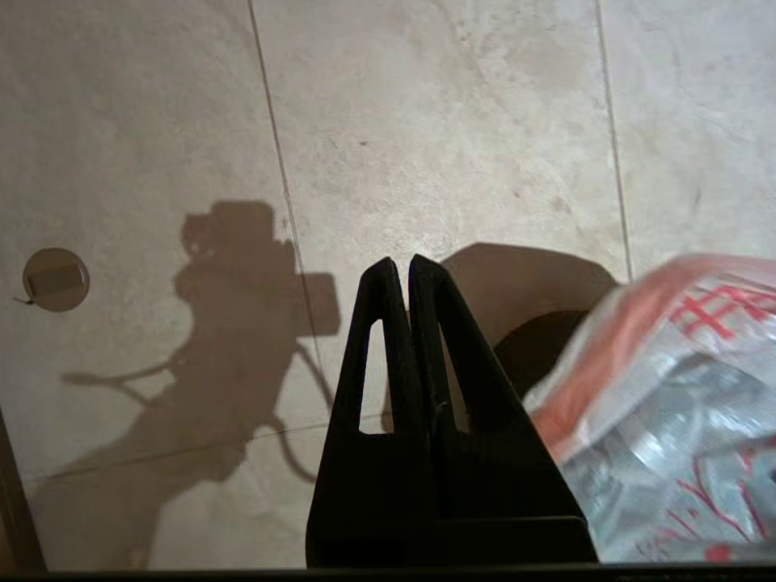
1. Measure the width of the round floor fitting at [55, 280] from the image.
61 millimeters
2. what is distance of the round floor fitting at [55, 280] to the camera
484 millimeters
